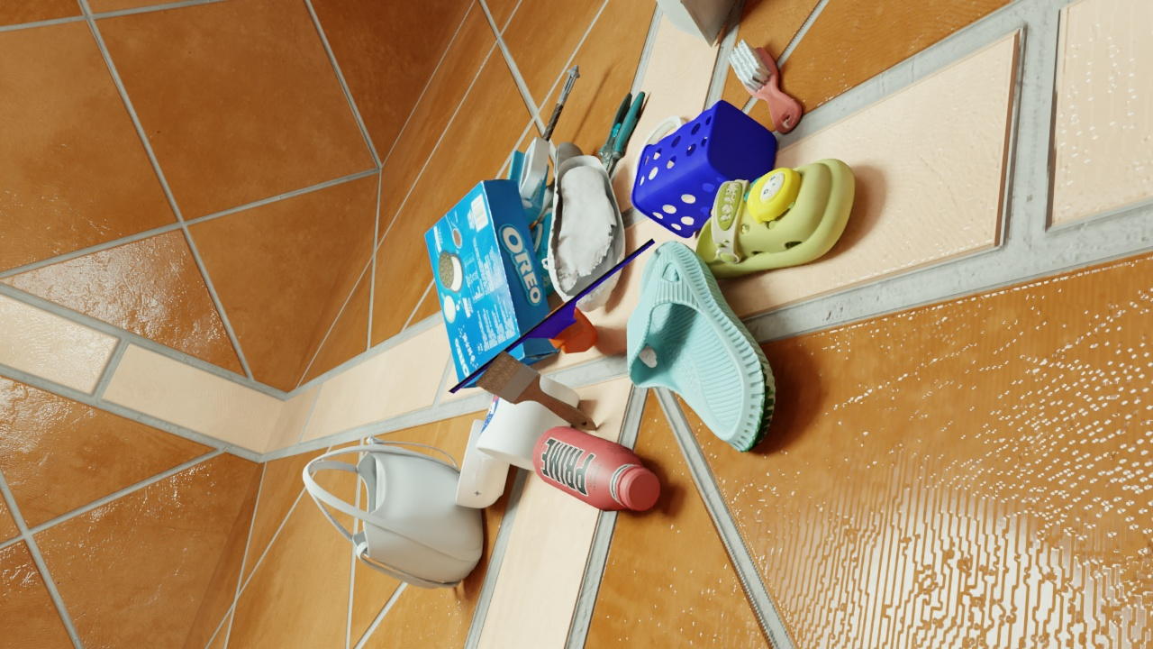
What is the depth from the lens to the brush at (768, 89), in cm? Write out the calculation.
Edge pixels: (738, 44), (796, 125)
Actual size parallel to the image plane ≈ 10.3 cm
Size in the image = sqrt((796 - 738)^2 + (125 - 44)^2) = 100 px
Focal length ≈ 830 px
Depth = focal length * actual size / size in the image = 830 * 10.3 / 100 = 85.5 cm
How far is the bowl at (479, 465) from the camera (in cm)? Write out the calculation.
Edge pixels: (482, 420), (461, 506)
Actual size parallel to the image plane ≈ 10.5 cm
Size in the image = sqrt((482 - 461)^2 + (506 - 420)^2) = 89 px
Depth = focal length * actual size / size in the image = 830 * 10.5 / 89 = 97.9 cm
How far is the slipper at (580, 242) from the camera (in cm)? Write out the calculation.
Edge pixels: (597, 158), (579, 308)
Actual size parallel to the image plane ≈ 18.8 cm
Size in the image = sqrt((597 - 579)^2 + (308 - 158)^2) = 151 px
Depth = focal length * actual size / size in the image = 830 * 18.8 / 151 = 103.3 cm
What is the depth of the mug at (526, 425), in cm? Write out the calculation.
Edge pixels: (547, 377), (508, 463)
Actual size parallel to the image plane ≈ 10.6 cm
Size in the image = sqrt((547 - 508)^2 + (463 - 377)^2) = 94 px
Depth = focal length * actual size / size in the image = 830 * 10.6 / 94 = 93.6 cm
